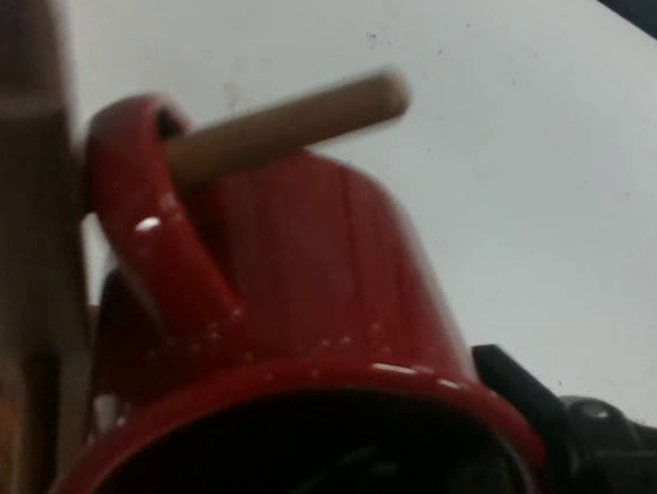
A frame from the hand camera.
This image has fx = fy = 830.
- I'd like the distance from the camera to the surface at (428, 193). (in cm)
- Around 50.1cm
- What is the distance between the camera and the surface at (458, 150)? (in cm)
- Around 51.8cm
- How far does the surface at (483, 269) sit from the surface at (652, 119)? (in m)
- Around 0.177m
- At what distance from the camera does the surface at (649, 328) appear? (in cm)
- Around 48.8cm
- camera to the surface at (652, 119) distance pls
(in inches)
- Around 22.0in
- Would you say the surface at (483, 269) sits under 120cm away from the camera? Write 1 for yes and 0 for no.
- 1
